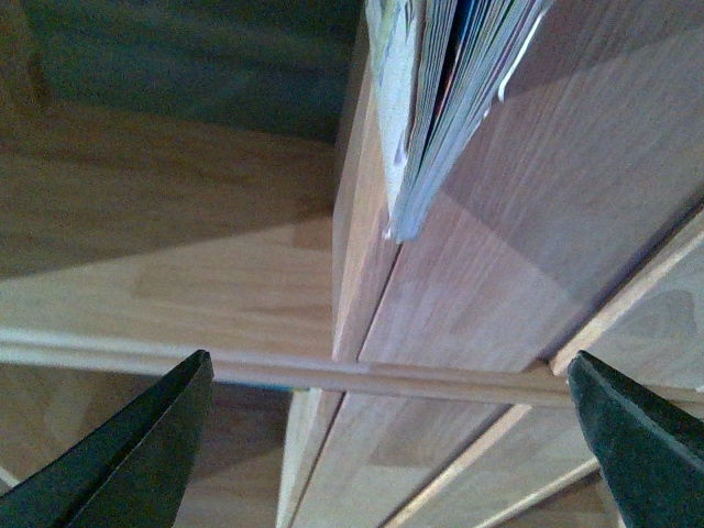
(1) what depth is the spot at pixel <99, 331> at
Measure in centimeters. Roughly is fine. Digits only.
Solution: 31
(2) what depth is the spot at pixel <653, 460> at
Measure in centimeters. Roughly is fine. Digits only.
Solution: 8
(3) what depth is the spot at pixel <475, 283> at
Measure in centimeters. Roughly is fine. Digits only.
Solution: 27
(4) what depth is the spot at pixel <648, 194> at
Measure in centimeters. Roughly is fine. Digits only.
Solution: 23
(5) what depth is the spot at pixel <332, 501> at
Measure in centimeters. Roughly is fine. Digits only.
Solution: 59
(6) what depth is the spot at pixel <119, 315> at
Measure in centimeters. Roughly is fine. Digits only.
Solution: 32
